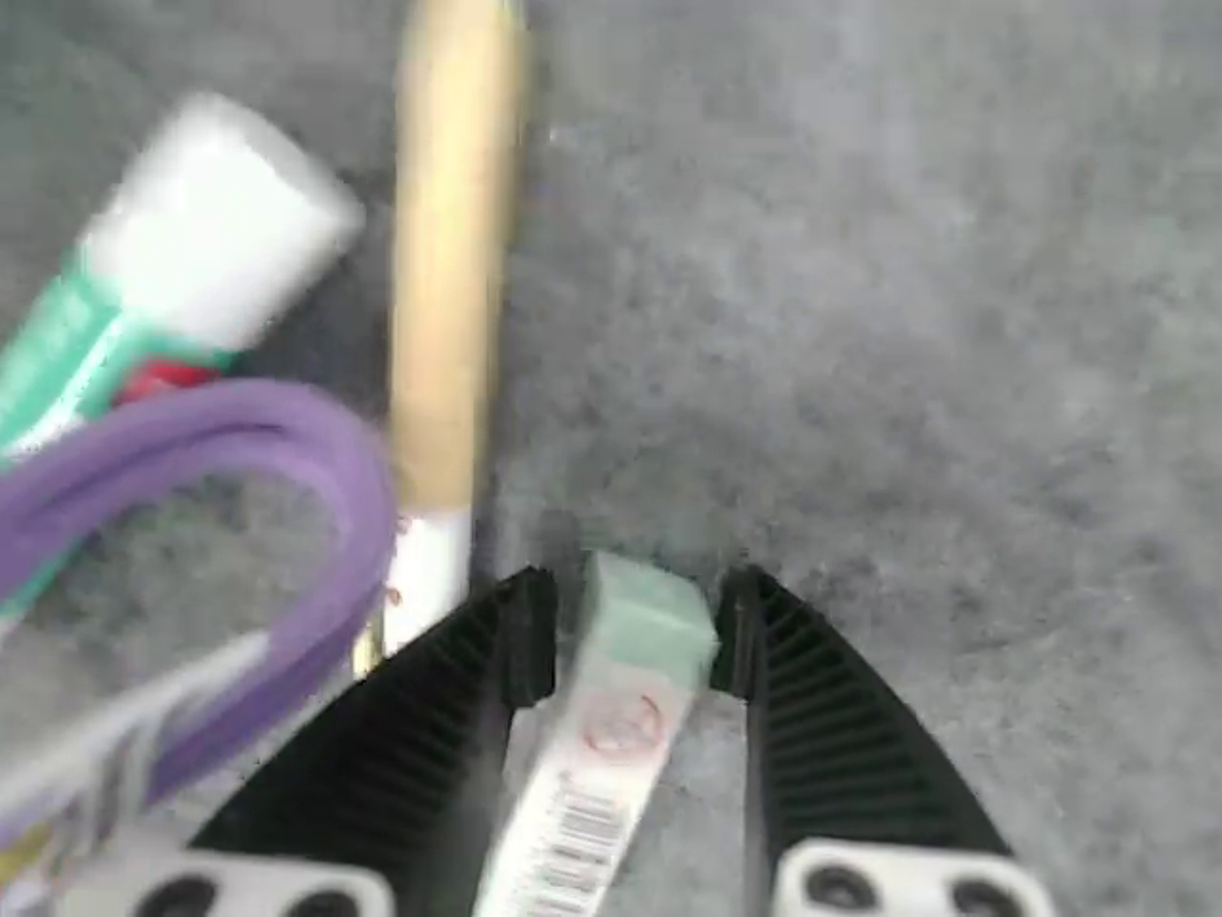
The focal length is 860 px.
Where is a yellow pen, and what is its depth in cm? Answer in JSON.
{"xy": [455, 249], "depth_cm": 10.7}
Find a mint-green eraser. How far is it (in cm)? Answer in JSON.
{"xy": [611, 726], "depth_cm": 11.7}
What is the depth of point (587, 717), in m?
0.116
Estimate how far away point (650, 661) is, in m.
0.114
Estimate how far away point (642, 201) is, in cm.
11.3
